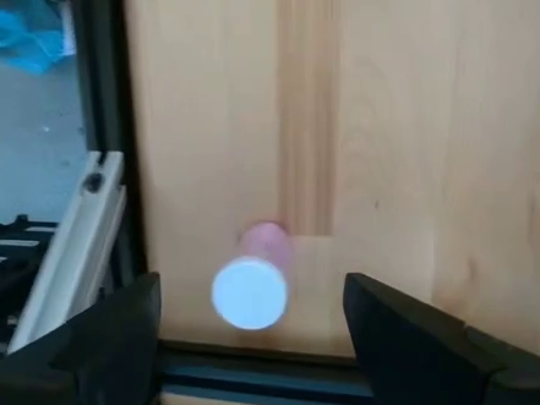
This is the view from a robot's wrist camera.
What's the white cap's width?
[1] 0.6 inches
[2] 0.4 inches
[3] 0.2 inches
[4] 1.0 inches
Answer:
[4] 1.0 inches
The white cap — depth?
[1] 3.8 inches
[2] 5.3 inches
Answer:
[2] 5.3 inches
